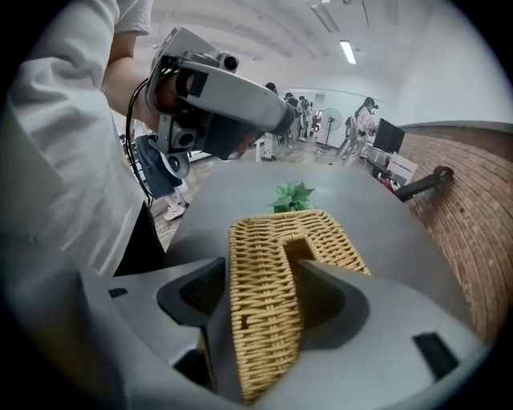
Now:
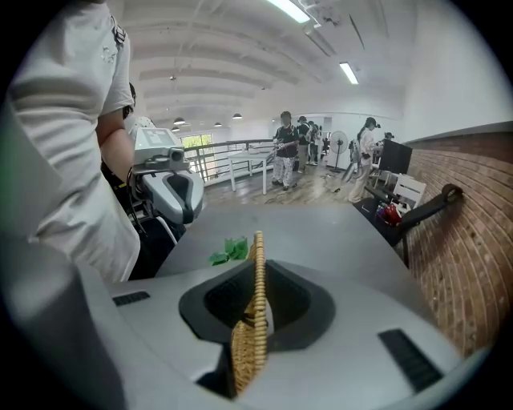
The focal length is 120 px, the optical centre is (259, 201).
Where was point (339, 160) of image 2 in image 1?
[330, 137]
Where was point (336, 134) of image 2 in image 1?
[328, 111]
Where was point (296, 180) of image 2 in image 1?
[287, 154]
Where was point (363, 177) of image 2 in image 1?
[357, 153]
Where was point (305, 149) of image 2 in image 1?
[298, 122]
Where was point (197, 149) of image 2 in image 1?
hidden
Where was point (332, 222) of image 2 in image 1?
[353, 179]
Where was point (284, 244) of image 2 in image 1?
[323, 194]
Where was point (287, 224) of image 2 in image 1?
[315, 178]
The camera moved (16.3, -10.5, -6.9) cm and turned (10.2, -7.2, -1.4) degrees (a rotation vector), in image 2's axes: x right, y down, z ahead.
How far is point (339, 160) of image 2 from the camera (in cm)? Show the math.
In image 1: (330, 137)
Lens distortion: too large to triangulate
Depth ≈ 443.0 cm
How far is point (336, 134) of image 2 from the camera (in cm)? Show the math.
In image 1: (328, 111)
Lens distortion: too large to triangulate
Depth ≈ 408.4 cm
